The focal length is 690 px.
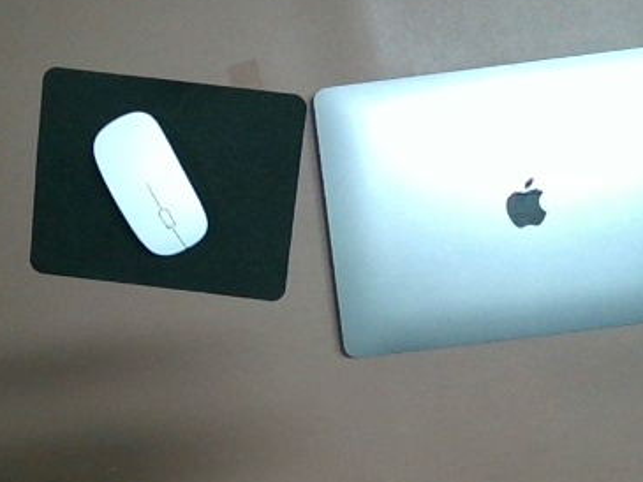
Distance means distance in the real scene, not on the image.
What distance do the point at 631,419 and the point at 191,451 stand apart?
36.0 cm

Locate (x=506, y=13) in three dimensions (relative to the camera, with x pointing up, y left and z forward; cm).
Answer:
(17.2, -13.9, 53.3)

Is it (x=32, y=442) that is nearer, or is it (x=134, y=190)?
(x=134, y=190)

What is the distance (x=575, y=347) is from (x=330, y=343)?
196 mm

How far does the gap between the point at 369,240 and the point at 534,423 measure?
7.95 inches

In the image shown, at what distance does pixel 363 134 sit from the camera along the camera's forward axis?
0.530 m

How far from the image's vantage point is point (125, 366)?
543 millimetres

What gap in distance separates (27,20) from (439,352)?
1.356 feet

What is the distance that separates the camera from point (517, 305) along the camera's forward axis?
539 millimetres

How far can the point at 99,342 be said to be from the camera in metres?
0.542

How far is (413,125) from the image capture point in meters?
0.531

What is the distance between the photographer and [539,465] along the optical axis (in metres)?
0.551

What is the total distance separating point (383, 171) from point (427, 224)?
53 mm

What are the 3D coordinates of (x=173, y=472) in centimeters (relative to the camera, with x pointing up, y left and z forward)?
(-19.2, 12.3, 54.8)

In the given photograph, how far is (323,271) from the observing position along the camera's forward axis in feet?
1.775

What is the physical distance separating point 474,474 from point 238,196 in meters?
0.296

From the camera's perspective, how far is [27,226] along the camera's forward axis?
536mm

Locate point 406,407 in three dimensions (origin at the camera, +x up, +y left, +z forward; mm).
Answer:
(-135, -68, 547)

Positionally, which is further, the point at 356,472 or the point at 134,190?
the point at 356,472

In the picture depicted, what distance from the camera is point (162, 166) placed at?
1.685 feet
